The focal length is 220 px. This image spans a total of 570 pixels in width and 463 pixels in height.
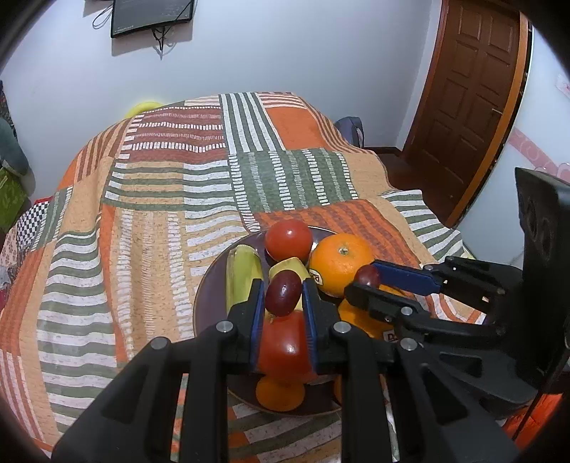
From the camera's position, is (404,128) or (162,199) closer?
(162,199)

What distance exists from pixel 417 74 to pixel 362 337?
225.2 centimetres

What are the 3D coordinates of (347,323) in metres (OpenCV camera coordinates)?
(0.024, 0.037, 0.079)

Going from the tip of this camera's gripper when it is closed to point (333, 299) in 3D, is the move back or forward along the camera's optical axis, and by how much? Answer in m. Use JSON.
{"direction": "forward", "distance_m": 0.069}

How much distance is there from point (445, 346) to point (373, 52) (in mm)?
1749

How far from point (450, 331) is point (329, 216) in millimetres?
227

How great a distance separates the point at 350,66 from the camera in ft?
3.687

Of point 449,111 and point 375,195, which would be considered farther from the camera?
point 449,111

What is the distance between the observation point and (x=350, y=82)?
1226 mm

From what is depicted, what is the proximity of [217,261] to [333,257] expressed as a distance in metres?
0.112

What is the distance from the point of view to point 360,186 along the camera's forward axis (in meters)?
0.408

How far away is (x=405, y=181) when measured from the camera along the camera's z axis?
1632 mm

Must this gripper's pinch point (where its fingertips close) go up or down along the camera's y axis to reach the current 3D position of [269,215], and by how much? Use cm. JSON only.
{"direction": "up", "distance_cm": 5.5}

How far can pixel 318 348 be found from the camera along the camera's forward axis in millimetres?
71

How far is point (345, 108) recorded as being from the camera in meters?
1.387

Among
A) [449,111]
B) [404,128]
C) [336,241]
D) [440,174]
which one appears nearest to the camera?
[336,241]

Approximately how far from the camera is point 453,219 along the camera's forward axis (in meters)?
1.012

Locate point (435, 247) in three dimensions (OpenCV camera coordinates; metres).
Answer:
(0.225, 0.027, 0.275)

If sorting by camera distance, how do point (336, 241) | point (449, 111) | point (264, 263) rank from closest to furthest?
1. point (336, 241)
2. point (264, 263)
3. point (449, 111)

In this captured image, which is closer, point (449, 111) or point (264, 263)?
point (264, 263)

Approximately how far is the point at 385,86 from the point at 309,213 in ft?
5.643

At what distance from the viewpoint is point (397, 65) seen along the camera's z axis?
1.218 meters

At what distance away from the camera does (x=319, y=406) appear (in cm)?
12.6

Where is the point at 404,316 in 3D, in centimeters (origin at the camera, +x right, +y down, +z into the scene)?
(6.2, 4.5, 9.5)

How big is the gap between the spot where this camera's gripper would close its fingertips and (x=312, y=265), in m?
0.068

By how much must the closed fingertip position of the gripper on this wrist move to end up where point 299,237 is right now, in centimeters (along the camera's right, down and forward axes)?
(1.3, -2.7, 7.5)

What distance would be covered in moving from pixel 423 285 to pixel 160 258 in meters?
0.254
